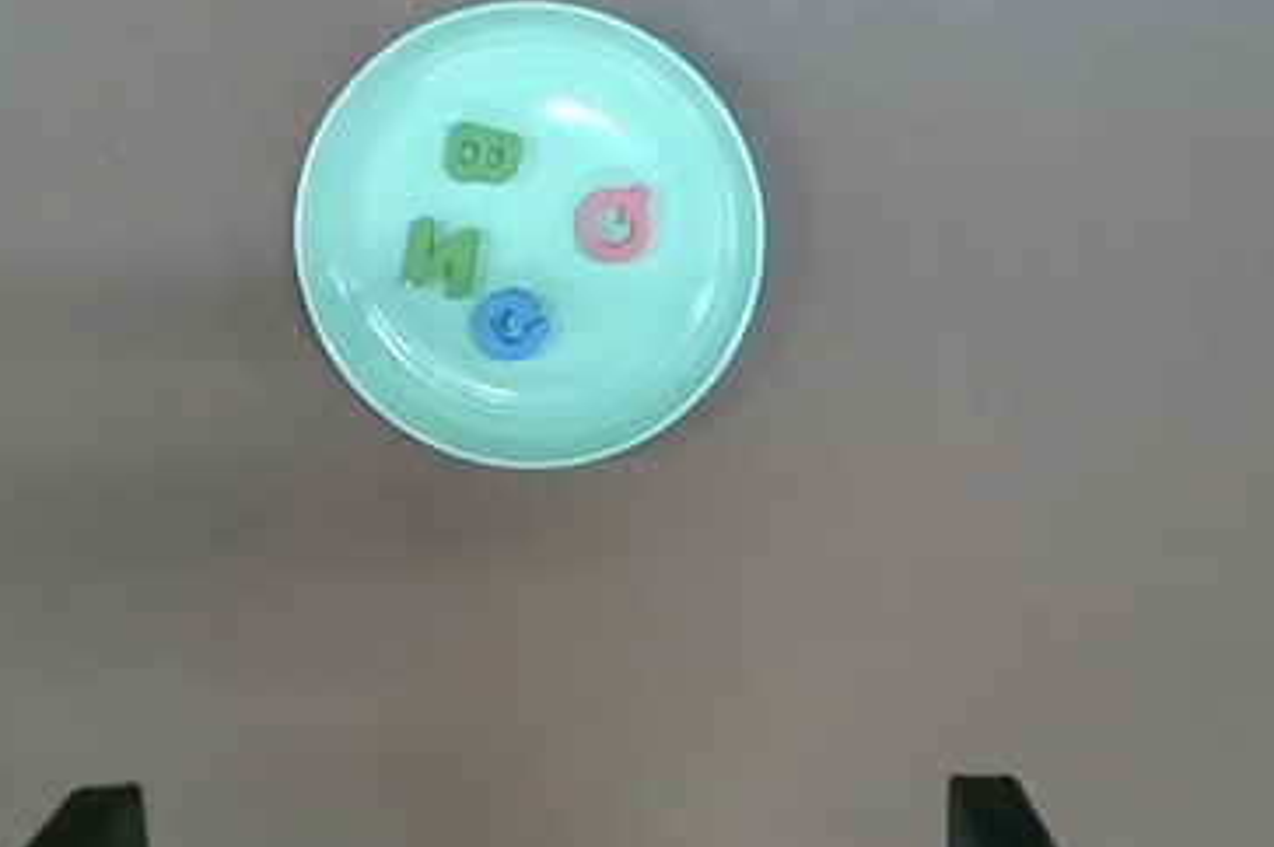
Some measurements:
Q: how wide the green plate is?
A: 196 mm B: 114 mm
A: A: 196 mm
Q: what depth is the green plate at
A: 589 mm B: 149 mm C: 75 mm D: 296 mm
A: A: 589 mm
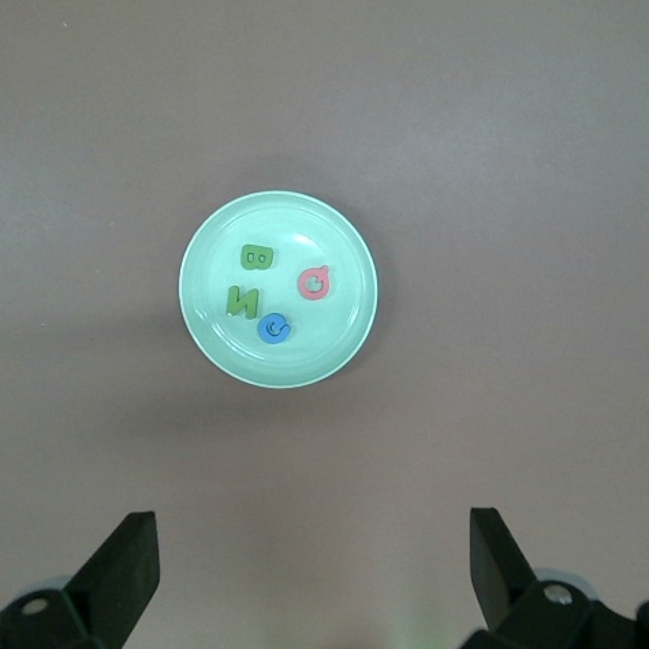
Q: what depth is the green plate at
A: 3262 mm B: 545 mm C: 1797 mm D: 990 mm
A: B: 545 mm
